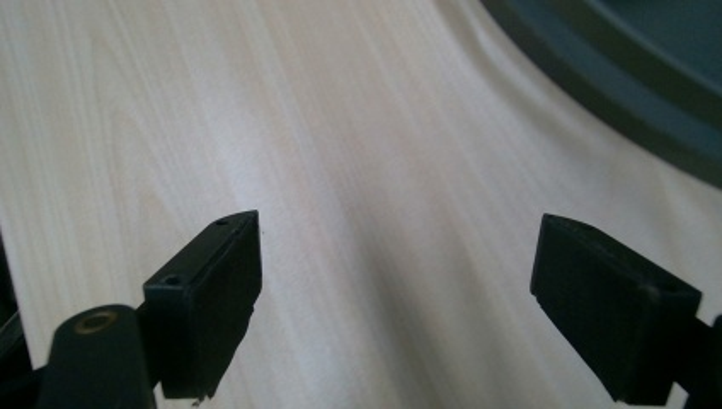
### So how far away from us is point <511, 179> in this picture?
about 14.3 cm

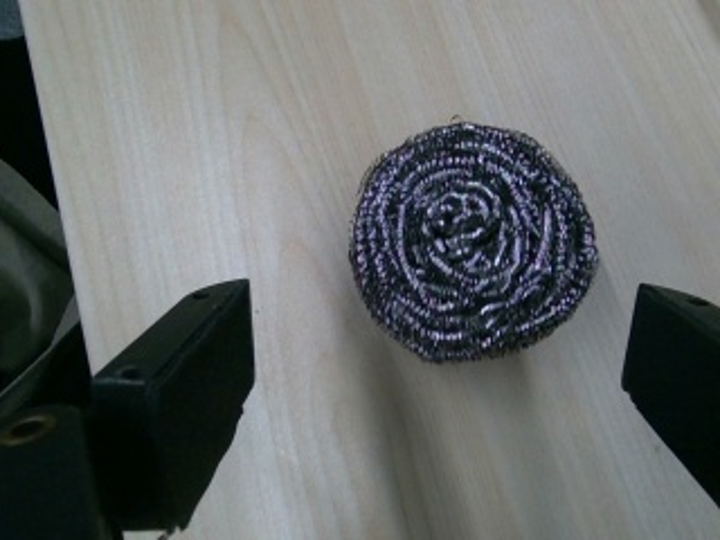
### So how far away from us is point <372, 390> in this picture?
about 14.3 cm

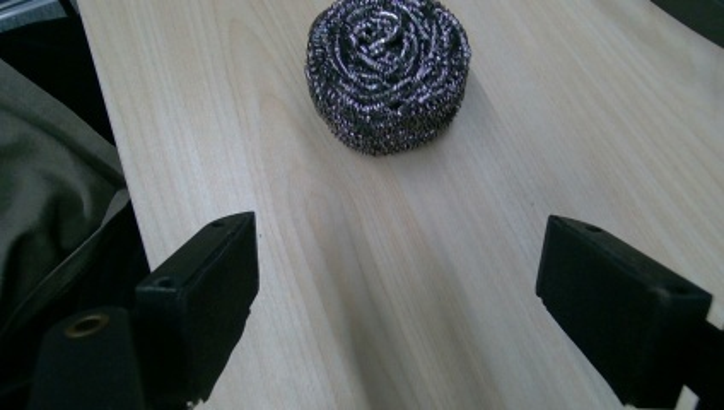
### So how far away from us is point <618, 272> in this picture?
about 6.9 cm

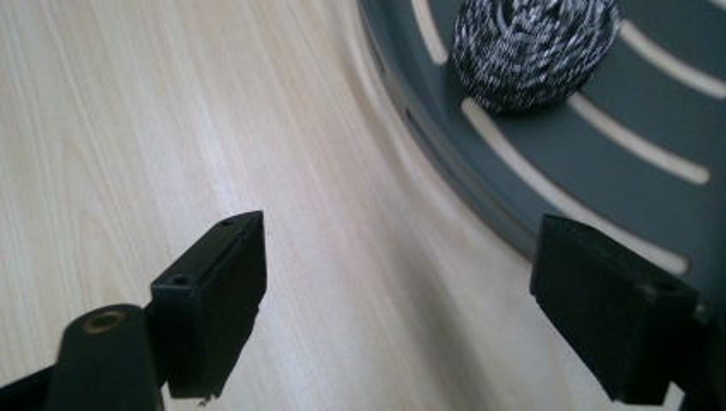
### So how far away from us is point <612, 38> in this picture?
about 13.7 cm

